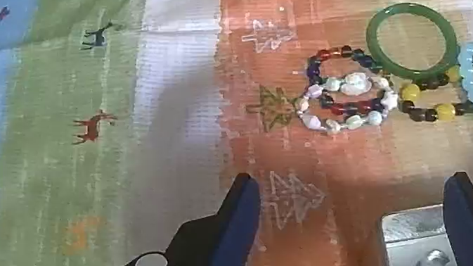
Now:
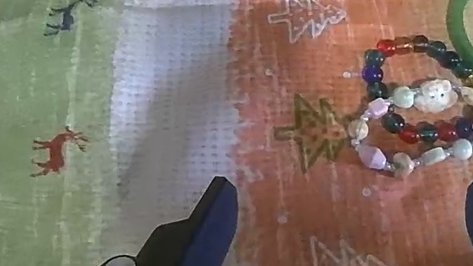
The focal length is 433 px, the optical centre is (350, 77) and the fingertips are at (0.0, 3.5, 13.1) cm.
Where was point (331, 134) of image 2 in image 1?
[284, 110]
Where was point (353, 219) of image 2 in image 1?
[298, 161]
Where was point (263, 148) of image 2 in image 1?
[239, 118]
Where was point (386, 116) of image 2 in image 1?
[321, 96]
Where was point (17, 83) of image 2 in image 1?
[60, 83]
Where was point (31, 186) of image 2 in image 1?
[72, 151]
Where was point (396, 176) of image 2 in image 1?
[328, 134]
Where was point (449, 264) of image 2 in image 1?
[366, 194]
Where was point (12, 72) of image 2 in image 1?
[55, 75]
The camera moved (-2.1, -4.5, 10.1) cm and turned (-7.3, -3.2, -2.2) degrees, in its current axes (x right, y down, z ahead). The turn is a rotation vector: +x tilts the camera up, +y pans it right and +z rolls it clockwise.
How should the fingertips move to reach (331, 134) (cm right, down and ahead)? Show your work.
Match in image 1: (284, 110)
Lens distortion: small
Without the rotation = (284, 110) rotated by (7.3, 3.2, 2.2) degrees = (309, 53)
Shift in y = 53 − 134 = -81 px
Pixels from centre = 53 − 77 = -24 px
Depth = (focal length × move down − pixels from centre × move ahead) ÷ shift = (433 × (-4.5) − (-24) × 10.1) ÷ (-81) = (-1948.5 − (-242.4)) ÷ (-81) = -1706.1 ÷ (-81) = 21.1 cm
Right of the camera = (x − centre x) × depth ÷ focal length = (331 − 350) × 21.1 ÷ 433 = -0.9 cm
Down from the camera = (y − centre y) × depth ÷ focal length = (134 − 77) × 21.1 ÷ 433 = 2.8 cm
Offset = (right, down, depth) − fingertips = (-0.9, 2.8, 21.1) − (0.0, 3.5, 13.1) = (-0.9, -0.7, 8.0) cm
Between the fingers? no
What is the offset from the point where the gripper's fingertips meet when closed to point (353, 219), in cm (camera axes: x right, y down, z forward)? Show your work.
Match in image 1: (298, 161)
Lens distortion: small
Without the rotation = (298, 161) rotated by (7.3, 3.2, 2.2) degrees = (321, 103)
Shift in y = 103 − 219 = -116 px
Pixels from centre = 103 − 77 = 26 px
Depth = (focal length × move down − pixels from centre × move ahead) ÷ shift = (433 × (-4.5) − 26 × 10.1) ÷ (-116) = (-1948.5 − 262.6) ÷ (-116) = -2211.1 ÷ (-116) = 19.1 cm
Right of the camera ≈ 0.1 cm
Down from the camera ≈ 6.5 cm
Offset = (right, down, depth) − fingertips = (0.1, 6.5, 19.1) − (0.0, 3.5, 13.1) = (0.1, 3.0, 6.0) cm
Between the fingers? no
